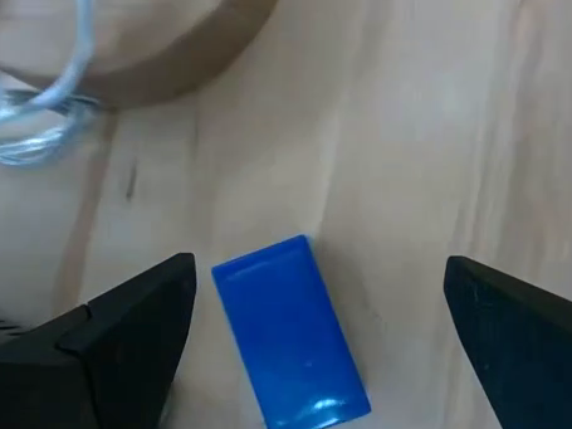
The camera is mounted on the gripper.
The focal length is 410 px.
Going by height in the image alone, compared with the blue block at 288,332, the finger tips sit higher.
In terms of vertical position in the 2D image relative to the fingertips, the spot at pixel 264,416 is further down.
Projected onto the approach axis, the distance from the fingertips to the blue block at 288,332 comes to 1.3 centimeters.
